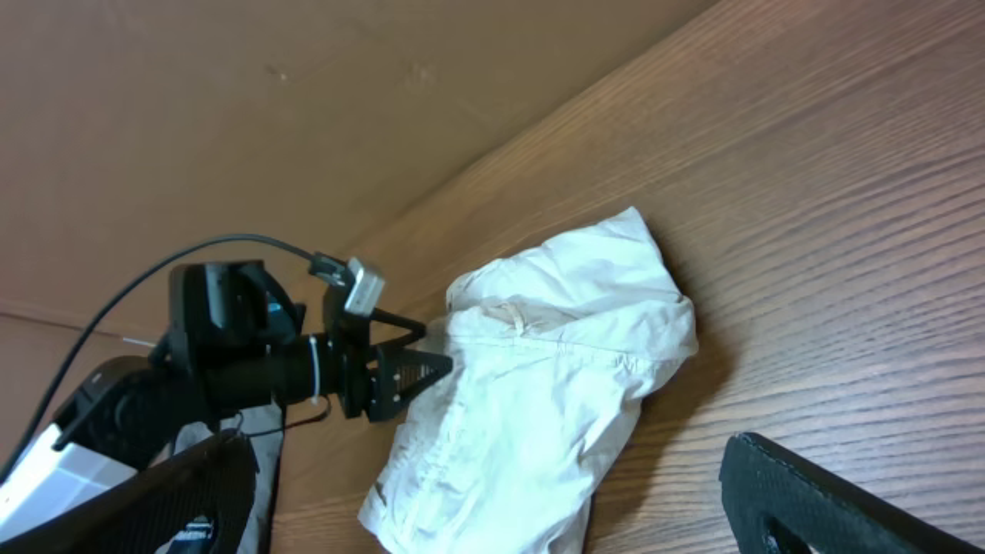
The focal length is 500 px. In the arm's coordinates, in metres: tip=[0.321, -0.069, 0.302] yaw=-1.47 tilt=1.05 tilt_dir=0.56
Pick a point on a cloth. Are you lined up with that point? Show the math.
Cloth: at (565, 330)
Spot straight below the gripper: (792, 505)
Offset right in the picture ≈ -0.111 m
Offset up in the picture ≈ 0.119 m
Picture right, in the arm's axes = (cos(yaw), sin(yaw)) = (cos(-1.47), sin(-1.47)) = (0.101, -0.995)
Picture up, in the arm's axes = (-sin(yaw), cos(yaw)) = (0.995, 0.101)
Move = offset right * picture right + offset up * picture up = -0.111 * (0.101, -0.995) + 0.119 * (0.995, 0.101) = (0.107, 0.122) m
Goal = tip + move = (0.321, -0.069) + (0.107, 0.122) = (0.428, 0.053) m
Length of the move = sqrt(0.107^2 + 0.122^2) = 0.162 m
Lined up (within 0.02 m)? 0.162 >= 0.02, so no
